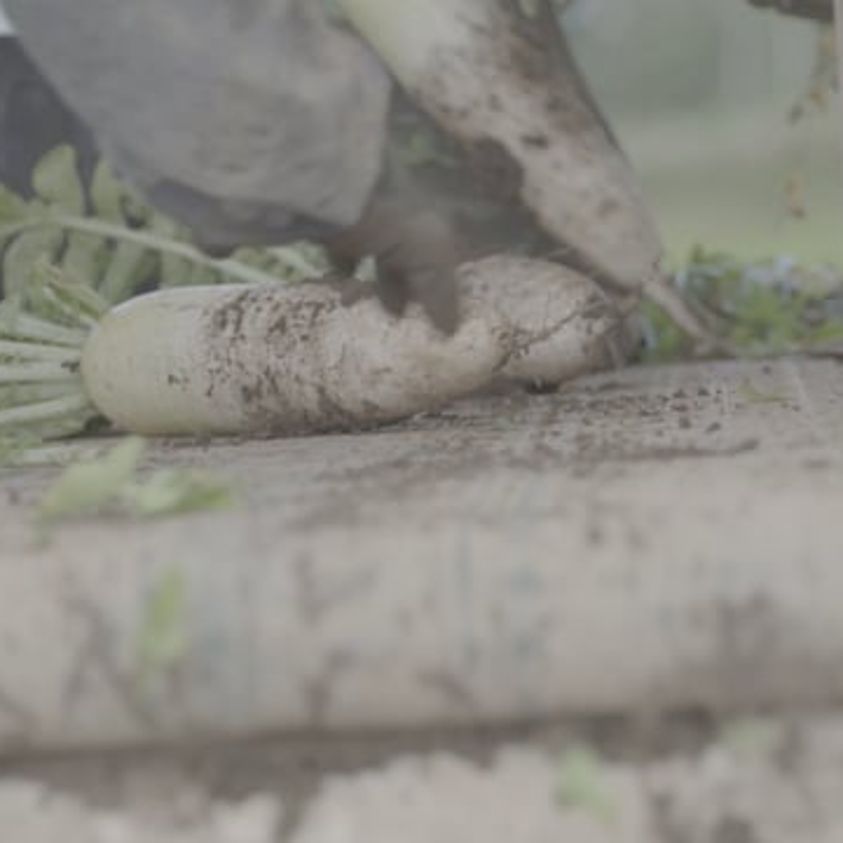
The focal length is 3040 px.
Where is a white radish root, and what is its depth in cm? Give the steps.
Position in the image: (336, 350)
Edges: (83, 378), (617, 321)
Apparent size = √((617 - 83)² + (378 - 321)²) = 537 px
Real size ≈ 25.5 cm
Depth = focal length × real size / apparent size = 3040 × 25.5 / 537 = 144.4 cm
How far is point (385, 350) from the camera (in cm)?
137.5
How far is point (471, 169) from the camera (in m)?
1.566
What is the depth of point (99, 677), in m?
1.014
